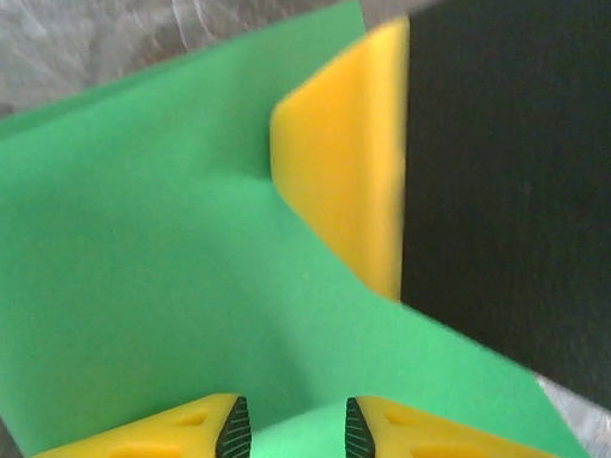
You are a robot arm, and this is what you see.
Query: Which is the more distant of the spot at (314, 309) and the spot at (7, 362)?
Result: The spot at (314, 309).
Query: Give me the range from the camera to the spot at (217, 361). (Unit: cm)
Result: 8.6 cm.
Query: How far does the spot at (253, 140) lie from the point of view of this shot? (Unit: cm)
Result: 8.7 cm.
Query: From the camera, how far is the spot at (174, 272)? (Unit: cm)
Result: 7.8 cm.
